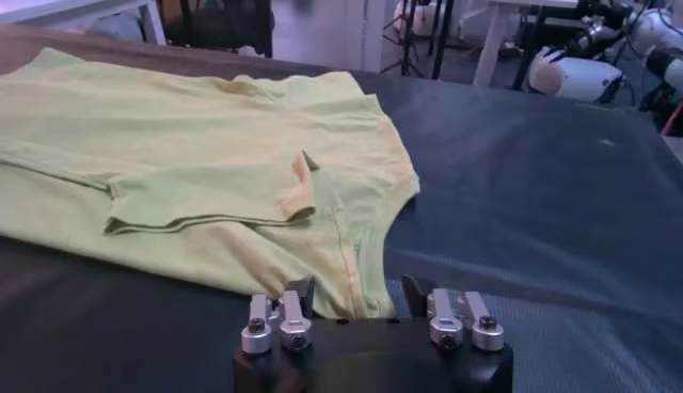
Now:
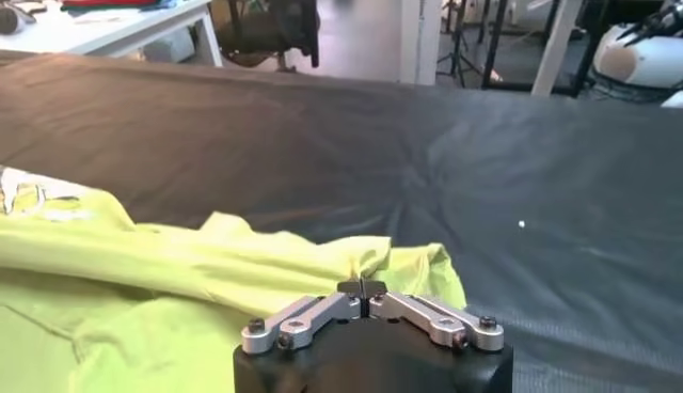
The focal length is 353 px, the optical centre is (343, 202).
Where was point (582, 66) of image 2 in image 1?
[516, 79]
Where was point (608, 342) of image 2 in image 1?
[473, 262]
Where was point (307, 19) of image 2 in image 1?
[261, 17]
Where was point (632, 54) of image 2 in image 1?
[558, 72]
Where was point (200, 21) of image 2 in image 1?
[145, 8]
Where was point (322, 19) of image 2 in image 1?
[279, 21]
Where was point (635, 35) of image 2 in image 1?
[558, 54]
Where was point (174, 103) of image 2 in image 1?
[107, 72]
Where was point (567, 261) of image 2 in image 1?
[451, 205]
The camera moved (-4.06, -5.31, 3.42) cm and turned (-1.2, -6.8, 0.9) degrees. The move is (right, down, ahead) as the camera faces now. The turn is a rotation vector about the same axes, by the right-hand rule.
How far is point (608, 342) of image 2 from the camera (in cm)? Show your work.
In image 1: (473, 262)
Lens distortion: small
Corrected for the turn = (473, 262) rotated by (1.2, 6.8, -0.9) degrees = (523, 255)
Disparity in y = 255 − 342 = -87 px
Pixels from centre = 255 − 202 = 53 px
Depth = (focal length × move down − pixels from centre × move ahead) ÷ disparity = (353 × (-5.31) − 53 × 3.42) ÷ (-87) = (-1874.43 − 181.26) ÷ (-87) = -2055.69 ÷ (-87) = 23.6 cm
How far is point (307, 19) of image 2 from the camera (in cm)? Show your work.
In image 1: (261, 17)
Lens distortion: small
Corrected for the turn = (261, 17) rotated by (1.2, 6.8, -0.9) degrees = (301, 12)
Disparity in y = 12 − 19 = -7 px, too small to triangulate
Depth by eye ≈ 188.2 cm
